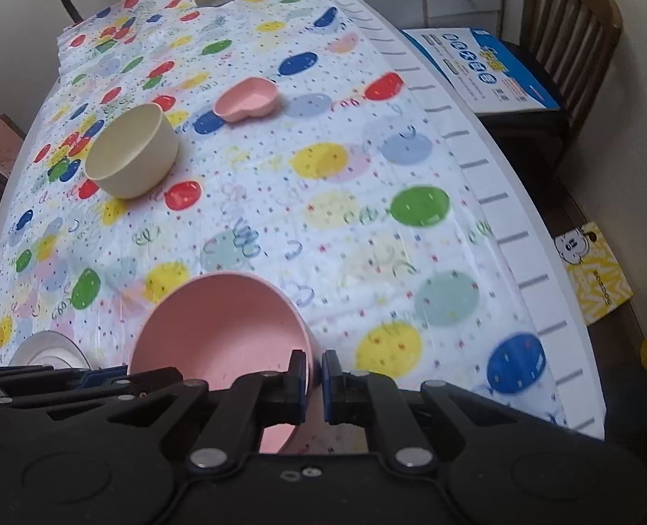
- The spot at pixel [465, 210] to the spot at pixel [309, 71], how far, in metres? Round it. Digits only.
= 0.26
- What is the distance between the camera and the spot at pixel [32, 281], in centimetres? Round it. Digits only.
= 34
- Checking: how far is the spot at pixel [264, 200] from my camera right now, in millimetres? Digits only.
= 305
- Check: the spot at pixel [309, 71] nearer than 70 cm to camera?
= yes
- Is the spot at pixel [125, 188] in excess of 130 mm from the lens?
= yes
